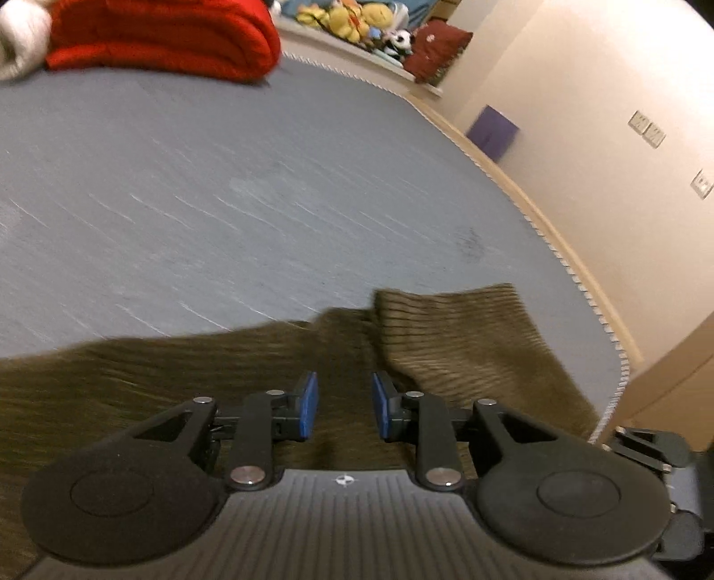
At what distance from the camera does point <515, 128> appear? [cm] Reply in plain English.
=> The distance from the camera to point <515, 128> comes out to 122.3 centimeters.
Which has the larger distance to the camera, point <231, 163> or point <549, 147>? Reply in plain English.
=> Of point <231, 163> and point <549, 147>, the more distant from the viewpoint is point <549, 147>.
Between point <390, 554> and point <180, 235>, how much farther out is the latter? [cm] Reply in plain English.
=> Depth-wise, point <180, 235> exceeds point <390, 554> by 25.5 centimeters.
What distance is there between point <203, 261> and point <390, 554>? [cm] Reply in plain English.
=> Measured in 3D, the distance from point <203, 261> to point <390, 554> is 29.6 centimeters.
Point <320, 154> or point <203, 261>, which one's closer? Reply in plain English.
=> Between point <203, 261> and point <320, 154>, the one closer to the camera is point <203, 261>.
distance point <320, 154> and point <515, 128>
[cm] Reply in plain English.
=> The distance separating point <320, 154> and point <515, 128> is roughly 117.2 centimeters.
